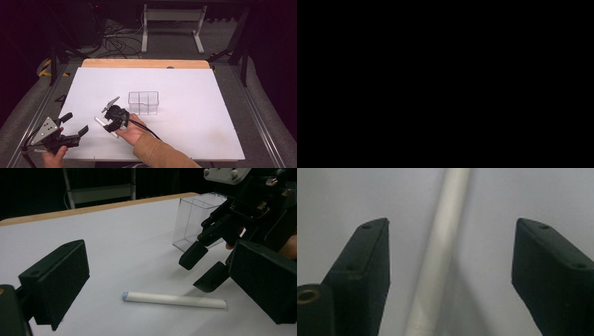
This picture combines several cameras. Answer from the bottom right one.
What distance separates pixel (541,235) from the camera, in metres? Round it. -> Its depth is about 0.09 metres.
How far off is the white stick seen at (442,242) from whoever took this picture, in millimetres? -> Close to 147 millimetres.
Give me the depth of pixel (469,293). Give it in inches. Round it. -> Around 6 inches.
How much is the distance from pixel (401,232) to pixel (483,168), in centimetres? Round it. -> My estimate is 6 centimetres.
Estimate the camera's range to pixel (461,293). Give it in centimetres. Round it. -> Estimated at 15 centimetres.
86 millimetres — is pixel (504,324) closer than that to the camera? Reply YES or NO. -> NO
